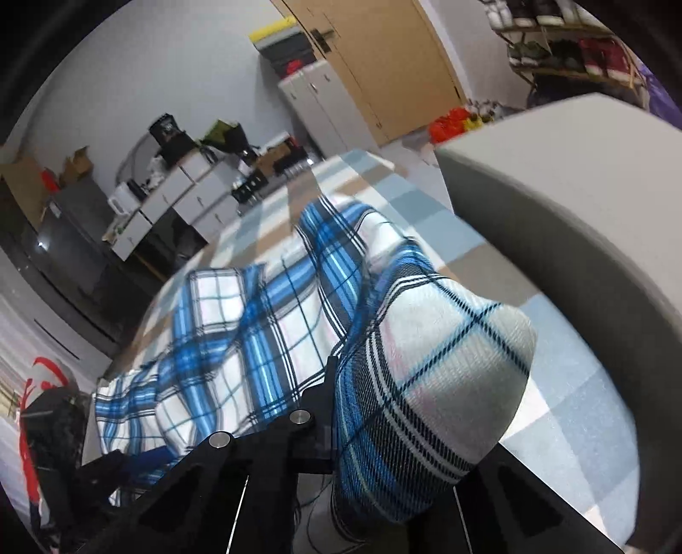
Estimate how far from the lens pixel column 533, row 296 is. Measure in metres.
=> Around 0.135 m
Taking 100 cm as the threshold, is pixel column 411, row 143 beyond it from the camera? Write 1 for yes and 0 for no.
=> 1
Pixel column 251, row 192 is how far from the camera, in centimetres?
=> Around 109.5 cm
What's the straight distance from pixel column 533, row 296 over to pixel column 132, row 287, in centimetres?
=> Around 208.7 cm
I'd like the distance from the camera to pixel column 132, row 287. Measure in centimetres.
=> Around 140.8 cm
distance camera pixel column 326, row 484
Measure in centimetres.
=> Around 12.3 cm
